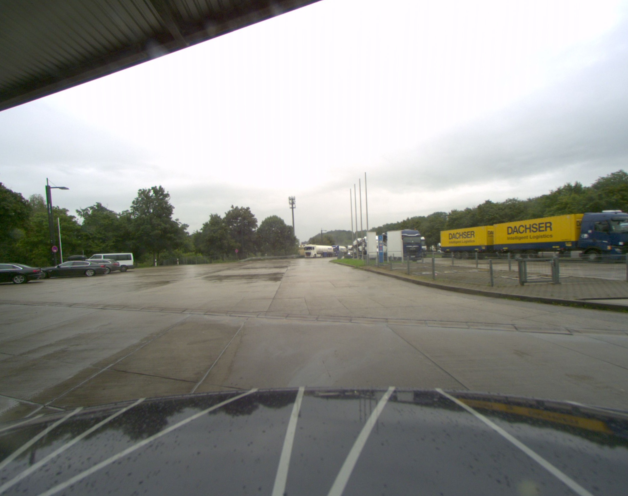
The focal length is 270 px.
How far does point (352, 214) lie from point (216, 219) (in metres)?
30.7

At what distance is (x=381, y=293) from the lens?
1008 centimetres

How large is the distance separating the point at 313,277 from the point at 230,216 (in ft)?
149

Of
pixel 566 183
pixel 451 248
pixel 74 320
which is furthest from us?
pixel 566 183

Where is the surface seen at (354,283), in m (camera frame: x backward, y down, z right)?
(-13.07, 1.75, 1.90)

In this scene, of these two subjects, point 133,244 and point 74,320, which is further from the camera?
point 133,244

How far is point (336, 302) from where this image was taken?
335 inches

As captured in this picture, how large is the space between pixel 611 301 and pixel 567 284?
9.37 ft

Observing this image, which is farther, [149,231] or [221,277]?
[149,231]

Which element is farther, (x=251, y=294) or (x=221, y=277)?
(x=221, y=277)

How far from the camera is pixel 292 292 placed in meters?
10.9

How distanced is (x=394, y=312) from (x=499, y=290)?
4551 mm

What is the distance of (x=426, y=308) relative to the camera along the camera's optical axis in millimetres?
7454

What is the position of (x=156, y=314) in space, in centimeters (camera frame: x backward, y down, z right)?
(-736, 189, -454)

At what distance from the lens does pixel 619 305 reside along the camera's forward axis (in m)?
6.51

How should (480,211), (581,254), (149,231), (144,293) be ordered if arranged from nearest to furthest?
(144,293), (581,254), (149,231), (480,211)

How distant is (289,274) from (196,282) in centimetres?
631

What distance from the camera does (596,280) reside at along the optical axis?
9.13 meters

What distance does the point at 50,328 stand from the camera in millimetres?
6138

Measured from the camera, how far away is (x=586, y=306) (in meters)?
6.54

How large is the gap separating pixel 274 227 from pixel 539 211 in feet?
161

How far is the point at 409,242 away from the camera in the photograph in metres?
30.5

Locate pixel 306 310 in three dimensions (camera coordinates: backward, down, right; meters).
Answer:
(-7.50, 1.77, -0.25)
